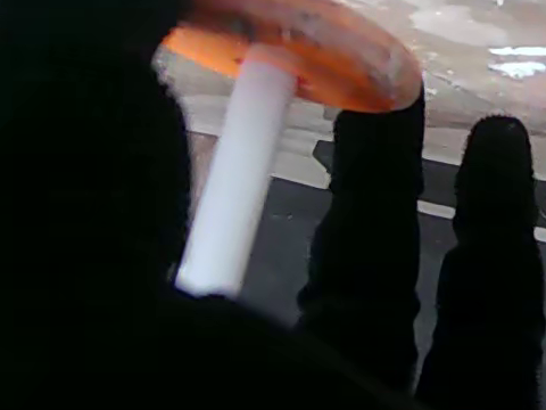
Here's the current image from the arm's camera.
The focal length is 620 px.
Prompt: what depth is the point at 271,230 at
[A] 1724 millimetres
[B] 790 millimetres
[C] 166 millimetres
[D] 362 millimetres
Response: [B] 790 millimetres

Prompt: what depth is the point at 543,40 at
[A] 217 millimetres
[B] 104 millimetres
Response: [A] 217 millimetres

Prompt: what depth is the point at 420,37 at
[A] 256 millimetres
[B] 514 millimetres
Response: [A] 256 millimetres

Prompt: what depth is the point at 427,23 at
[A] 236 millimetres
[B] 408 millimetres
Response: [A] 236 millimetres

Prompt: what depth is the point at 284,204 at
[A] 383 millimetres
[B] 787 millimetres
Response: [B] 787 millimetres

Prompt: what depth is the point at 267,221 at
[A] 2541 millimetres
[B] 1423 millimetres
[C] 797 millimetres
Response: [C] 797 millimetres

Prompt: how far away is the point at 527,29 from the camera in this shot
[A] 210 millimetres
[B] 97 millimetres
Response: [A] 210 millimetres

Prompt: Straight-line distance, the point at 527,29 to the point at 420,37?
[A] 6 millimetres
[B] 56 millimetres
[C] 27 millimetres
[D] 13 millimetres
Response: [B] 56 millimetres

